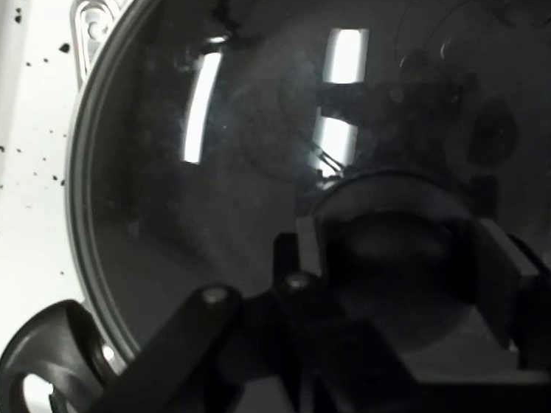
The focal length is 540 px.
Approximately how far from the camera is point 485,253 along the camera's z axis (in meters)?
0.15

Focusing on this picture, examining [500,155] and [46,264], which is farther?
[46,264]

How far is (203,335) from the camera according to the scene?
10.6 centimetres

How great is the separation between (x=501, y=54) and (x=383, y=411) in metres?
0.17

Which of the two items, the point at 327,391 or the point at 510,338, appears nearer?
the point at 327,391

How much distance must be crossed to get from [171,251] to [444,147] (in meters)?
0.12

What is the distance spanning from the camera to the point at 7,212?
371 mm

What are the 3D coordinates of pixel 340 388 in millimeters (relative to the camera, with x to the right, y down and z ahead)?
(11, 29, 88)

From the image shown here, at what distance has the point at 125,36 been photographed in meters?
0.21

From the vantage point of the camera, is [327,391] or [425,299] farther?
[425,299]

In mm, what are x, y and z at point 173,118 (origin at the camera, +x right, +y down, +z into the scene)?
(-41, -36, 221)

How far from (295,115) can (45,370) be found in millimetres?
166

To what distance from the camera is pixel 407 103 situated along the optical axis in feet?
0.68

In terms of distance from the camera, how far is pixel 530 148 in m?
0.21

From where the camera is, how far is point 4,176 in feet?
1.20

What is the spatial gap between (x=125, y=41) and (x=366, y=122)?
3.85 inches

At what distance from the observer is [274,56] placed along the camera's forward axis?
8.38 inches
